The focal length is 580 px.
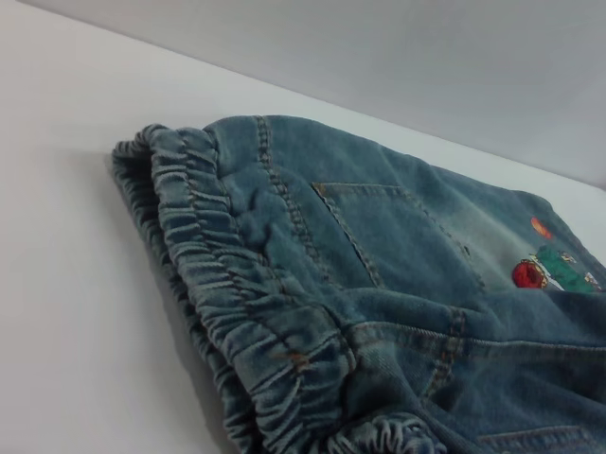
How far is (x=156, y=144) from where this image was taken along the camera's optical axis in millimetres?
326

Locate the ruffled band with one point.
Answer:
(237, 303)

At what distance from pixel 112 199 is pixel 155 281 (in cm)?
5.9

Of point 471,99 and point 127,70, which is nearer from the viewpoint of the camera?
point 127,70

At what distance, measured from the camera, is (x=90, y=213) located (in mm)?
315

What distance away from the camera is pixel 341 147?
455mm

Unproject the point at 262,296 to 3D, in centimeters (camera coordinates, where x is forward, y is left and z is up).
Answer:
(29.9, 1.8, -3.5)

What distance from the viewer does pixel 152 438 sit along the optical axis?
0.248 m

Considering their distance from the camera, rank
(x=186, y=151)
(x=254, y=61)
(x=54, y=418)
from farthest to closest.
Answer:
(x=254, y=61), (x=186, y=151), (x=54, y=418)

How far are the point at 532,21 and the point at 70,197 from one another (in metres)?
0.427

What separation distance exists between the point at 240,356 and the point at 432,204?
276mm

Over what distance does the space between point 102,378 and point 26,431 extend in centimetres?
3.8

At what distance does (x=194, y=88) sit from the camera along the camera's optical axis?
441 mm

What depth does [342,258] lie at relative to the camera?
1.233 feet

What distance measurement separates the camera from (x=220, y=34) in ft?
1.440

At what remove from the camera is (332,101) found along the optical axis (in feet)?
1.775

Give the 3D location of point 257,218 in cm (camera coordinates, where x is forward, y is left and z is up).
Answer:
(35.6, 2.4, 0.8)

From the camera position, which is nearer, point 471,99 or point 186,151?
point 186,151
